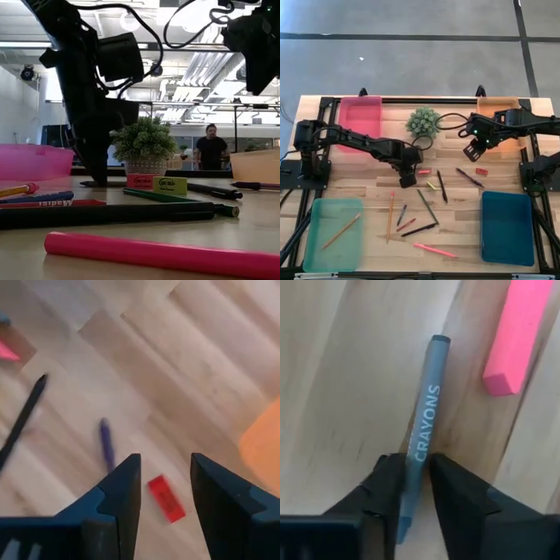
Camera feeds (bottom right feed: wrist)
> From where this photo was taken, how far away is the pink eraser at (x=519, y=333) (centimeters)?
roughly 8.8 centimeters
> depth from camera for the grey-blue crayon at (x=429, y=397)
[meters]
roughly 0.091 meters
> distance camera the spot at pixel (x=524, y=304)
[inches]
roughly 3.5 inches
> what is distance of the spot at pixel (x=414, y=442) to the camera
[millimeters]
roughly 92 millimeters
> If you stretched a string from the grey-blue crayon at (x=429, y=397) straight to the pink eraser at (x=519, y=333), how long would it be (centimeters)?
roughly 3.7 centimeters
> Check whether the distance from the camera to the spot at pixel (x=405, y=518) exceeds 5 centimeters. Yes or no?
yes
